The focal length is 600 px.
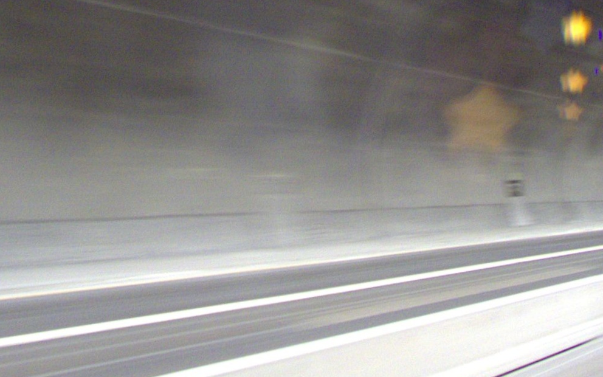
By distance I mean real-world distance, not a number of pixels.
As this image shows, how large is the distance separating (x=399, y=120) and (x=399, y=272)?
6.20 metres

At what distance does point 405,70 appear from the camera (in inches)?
572

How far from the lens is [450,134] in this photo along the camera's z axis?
1678 cm

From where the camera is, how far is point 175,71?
10.7 meters

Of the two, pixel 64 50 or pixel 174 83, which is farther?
pixel 174 83

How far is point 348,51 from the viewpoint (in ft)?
43.1

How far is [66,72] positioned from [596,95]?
725 inches

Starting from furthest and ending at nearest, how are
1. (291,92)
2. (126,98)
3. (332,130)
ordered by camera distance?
(332,130), (291,92), (126,98)

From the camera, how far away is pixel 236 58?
11.5 metres

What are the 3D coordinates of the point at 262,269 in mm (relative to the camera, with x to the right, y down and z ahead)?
(-666, 1317, 10259)

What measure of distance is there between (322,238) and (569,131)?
12352 millimetres

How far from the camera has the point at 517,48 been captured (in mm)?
16648

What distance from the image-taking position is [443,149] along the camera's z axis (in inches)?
656

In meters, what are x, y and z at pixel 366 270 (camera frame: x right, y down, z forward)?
(1.08, 1.31, 10.04)

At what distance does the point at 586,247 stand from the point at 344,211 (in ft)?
18.0

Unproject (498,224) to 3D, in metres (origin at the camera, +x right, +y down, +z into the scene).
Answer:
(5.84, 1.04, 18.19)

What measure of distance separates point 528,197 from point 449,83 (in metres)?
5.97

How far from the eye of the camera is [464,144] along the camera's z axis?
17343 millimetres

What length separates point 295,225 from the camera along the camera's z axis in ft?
42.3

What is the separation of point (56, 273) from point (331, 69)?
7090 mm

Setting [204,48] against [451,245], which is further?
[451,245]

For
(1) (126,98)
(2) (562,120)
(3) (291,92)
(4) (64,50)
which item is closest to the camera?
(4) (64,50)
